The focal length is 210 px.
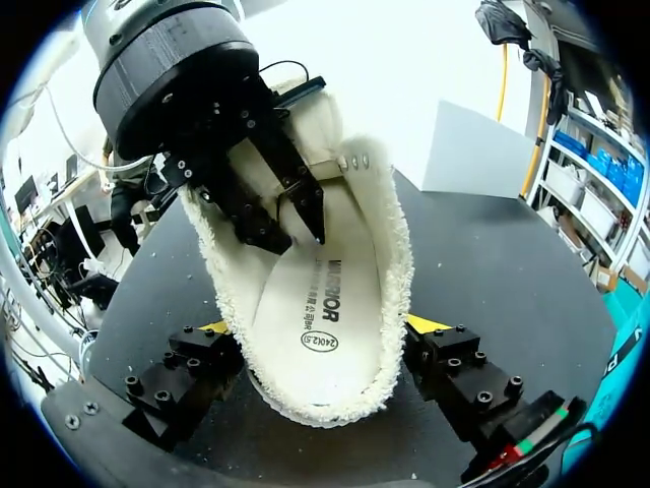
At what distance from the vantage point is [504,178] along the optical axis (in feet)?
0.954

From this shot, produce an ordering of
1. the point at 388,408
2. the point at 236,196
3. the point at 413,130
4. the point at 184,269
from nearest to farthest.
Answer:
the point at 388,408 < the point at 236,196 < the point at 184,269 < the point at 413,130

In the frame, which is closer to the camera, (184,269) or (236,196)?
(236,196)

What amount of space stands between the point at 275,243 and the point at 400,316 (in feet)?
0.311

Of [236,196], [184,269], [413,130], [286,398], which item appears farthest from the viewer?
[413,130]

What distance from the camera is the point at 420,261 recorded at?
0.178 m

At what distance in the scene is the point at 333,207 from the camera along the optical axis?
151mm

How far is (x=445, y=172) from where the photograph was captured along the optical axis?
0.276m

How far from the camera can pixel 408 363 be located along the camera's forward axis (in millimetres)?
81

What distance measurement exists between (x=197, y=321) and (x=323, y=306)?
9.3 cm

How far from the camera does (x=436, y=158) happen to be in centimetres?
26.0

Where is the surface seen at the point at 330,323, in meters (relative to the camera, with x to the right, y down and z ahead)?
(0.002, 0.040, 0.100)

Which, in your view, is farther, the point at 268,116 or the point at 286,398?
the point at 268,116

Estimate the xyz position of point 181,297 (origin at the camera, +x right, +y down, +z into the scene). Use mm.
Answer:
(-115, 44, 137)

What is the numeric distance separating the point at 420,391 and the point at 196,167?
157 millimetres

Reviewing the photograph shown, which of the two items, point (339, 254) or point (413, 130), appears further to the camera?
point (413, 130)

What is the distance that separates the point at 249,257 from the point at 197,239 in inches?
4.26

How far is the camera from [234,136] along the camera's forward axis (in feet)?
0.331

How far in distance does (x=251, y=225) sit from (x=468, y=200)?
31.4cm

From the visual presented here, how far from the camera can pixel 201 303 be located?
13.6cm

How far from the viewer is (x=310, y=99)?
0.382 ft

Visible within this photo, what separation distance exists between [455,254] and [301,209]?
0.156 m

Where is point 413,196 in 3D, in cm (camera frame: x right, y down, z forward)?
(12.1, -6.2, 27.6)
